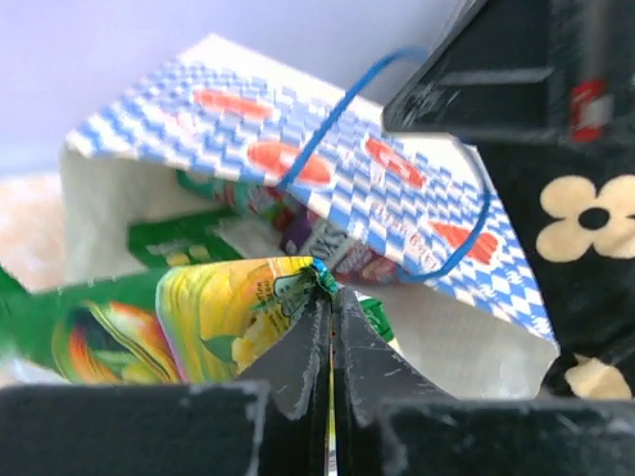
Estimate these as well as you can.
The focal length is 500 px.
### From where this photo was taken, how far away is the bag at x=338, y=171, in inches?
It's 11.5 inches away.

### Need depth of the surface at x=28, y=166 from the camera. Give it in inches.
It's roughly 18.6 inches from the lens.

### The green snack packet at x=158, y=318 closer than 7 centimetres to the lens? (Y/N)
N

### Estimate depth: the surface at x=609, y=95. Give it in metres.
Close to 0.159 metres.

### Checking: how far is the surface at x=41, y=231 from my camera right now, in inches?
Approximately 16.8 inches.

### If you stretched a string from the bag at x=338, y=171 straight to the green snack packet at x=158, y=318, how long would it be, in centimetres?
Roughly 15.4 centimetres in a straight line.

